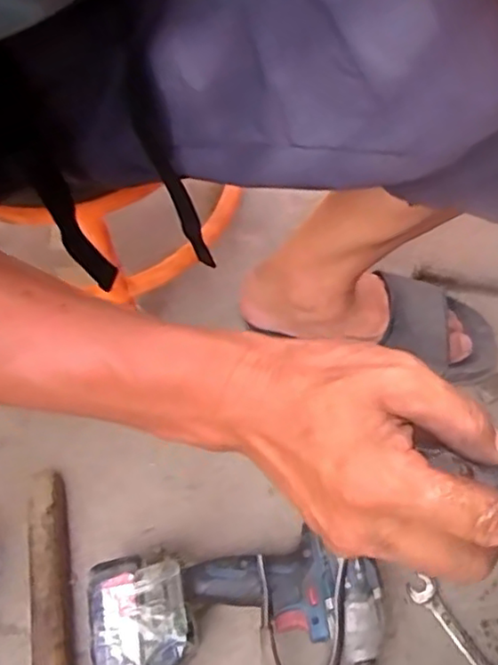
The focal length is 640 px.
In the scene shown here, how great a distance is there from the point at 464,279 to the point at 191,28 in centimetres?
43.1

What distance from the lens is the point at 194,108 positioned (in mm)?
455

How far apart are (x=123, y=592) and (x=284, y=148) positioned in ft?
1.230

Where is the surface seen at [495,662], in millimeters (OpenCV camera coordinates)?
(217, 290, 542)

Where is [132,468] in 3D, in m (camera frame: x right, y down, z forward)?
(-0.115, 0.136, 0.649)

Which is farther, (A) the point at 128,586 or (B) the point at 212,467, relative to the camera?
(B) the point at 212,467

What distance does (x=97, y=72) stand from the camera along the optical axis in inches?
17.66

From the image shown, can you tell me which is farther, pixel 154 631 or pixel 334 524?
pixel 154 631

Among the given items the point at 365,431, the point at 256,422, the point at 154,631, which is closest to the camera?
the point at 365,431

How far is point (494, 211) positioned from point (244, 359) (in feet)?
0.908

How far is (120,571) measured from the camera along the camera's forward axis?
1.769 ft

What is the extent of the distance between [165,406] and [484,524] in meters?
0.145

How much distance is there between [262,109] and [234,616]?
0.427 m

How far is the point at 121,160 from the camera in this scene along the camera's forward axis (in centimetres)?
48.9

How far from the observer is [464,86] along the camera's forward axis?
1.200ft

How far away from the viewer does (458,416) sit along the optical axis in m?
0.263

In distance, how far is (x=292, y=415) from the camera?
0.266 m

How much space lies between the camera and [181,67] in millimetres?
439

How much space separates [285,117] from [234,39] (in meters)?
0.059

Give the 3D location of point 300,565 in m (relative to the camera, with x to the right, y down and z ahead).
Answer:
(0.045, 0.203, 0.553)

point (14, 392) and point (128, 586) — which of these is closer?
point (14, 392)

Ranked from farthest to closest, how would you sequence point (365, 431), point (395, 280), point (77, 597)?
point (395, 280) → point (77, 597) → point (365, 431)

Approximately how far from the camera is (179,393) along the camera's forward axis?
290mm
